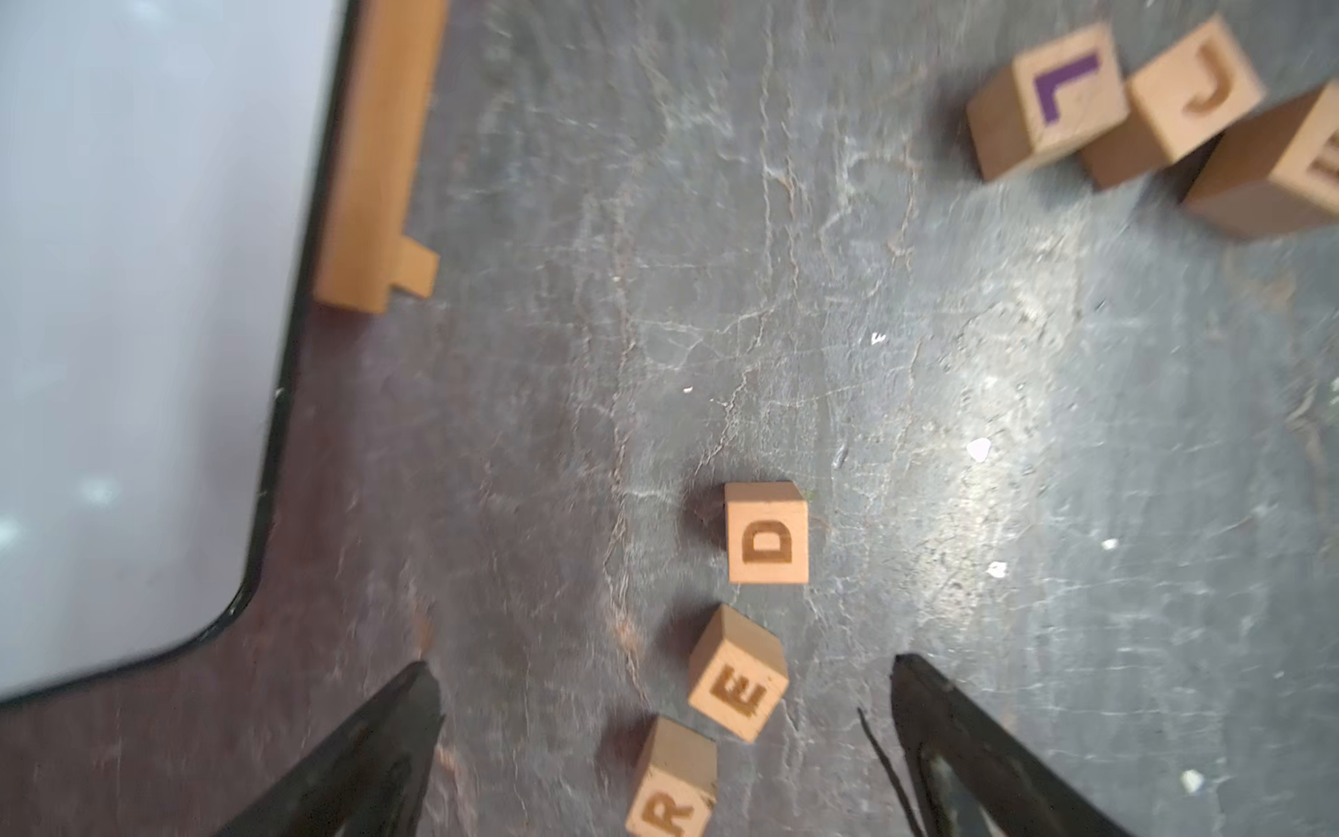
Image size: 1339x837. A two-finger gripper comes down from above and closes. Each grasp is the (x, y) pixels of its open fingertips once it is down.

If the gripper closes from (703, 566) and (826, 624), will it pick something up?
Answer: No

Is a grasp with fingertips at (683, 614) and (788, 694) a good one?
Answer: Yes

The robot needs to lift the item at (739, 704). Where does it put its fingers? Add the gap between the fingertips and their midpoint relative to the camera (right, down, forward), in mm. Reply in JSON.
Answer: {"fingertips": [[676, 624], [795, 686]], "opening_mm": 57, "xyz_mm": [31, 98, 205]}

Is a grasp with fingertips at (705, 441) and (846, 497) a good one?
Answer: No

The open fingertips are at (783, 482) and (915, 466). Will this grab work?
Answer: No

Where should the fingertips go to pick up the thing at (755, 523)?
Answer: [[702, 521], [824, 520]]

